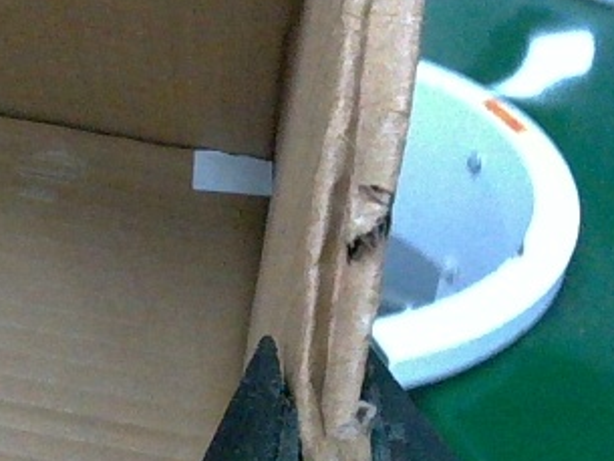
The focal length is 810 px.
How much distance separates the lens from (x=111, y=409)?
260 millimetres

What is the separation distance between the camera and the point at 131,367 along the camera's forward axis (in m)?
0.267

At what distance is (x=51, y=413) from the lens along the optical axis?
0.846ft

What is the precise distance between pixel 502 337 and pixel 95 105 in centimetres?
40.9

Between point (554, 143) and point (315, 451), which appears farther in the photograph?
point (554, 143)

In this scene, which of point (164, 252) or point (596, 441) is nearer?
point (164, 252)

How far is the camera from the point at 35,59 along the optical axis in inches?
10.59

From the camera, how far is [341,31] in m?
0.095

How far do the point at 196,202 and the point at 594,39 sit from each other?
99.2cm

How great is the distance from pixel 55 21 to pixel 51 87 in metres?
0.041

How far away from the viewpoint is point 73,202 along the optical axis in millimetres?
291

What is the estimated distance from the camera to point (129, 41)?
9.95 inches

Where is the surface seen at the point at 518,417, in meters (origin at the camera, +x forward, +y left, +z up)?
(0.582, -0.144, -0.129)

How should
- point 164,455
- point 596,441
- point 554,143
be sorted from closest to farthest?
point 164,455, point 596,441, point 554,143

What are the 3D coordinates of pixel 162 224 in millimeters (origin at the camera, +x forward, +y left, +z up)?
(291, 53, 2)

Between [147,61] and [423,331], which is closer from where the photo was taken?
[147,61]

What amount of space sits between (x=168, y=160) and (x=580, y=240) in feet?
1.802

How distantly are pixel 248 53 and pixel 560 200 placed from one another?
21.46 inches

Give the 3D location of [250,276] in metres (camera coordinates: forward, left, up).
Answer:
(0.286, 0.021, -0.016)

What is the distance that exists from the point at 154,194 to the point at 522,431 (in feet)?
1.225

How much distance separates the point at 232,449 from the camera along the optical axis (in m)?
0.074

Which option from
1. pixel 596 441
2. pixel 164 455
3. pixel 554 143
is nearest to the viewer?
pixel 164 455

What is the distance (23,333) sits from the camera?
268 mm
